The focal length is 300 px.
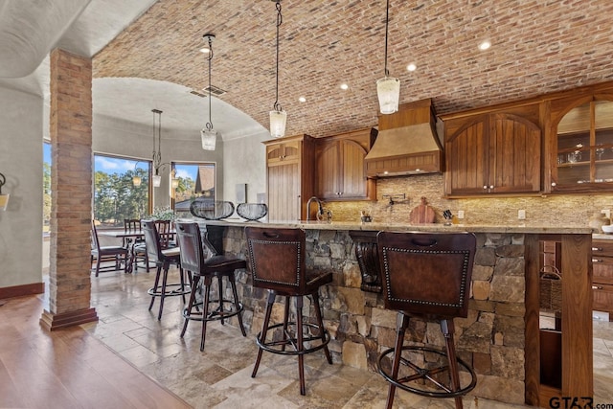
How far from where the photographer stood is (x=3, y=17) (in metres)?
2.26

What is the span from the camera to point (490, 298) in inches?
72.3

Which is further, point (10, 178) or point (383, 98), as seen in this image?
point (10, 178)

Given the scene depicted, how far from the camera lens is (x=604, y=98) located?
3.44 m

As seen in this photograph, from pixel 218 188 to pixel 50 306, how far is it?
18.3ft

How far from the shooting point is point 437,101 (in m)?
4.34

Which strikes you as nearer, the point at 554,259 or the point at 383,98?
the point at 383,98

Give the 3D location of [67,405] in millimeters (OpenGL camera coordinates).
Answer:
(-1418, -1193, -1782)

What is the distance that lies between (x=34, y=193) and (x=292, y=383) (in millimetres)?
4603

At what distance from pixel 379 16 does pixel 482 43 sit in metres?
1.19

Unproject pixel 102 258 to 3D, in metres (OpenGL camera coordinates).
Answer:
(-4.28, -1.13, -6.32)

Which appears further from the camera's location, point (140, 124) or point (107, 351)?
point (140, 124)

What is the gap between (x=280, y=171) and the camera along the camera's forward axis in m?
5.83

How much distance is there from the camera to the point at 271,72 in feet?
14.0

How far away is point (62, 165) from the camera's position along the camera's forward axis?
300cm

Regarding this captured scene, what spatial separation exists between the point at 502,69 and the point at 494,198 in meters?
1.68

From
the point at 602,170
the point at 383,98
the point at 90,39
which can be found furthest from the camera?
the point at 602,170

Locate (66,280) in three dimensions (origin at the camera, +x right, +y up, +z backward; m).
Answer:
(-2.42, -0.76, -3.03)

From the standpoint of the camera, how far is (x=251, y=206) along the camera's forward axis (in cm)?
321

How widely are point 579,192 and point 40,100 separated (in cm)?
723

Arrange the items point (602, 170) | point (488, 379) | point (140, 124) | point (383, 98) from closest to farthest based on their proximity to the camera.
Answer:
point (488, 379), point (383, 98), point (602, 170), point (140, 124)

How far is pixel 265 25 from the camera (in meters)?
3.29

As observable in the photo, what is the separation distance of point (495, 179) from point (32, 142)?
252 inches
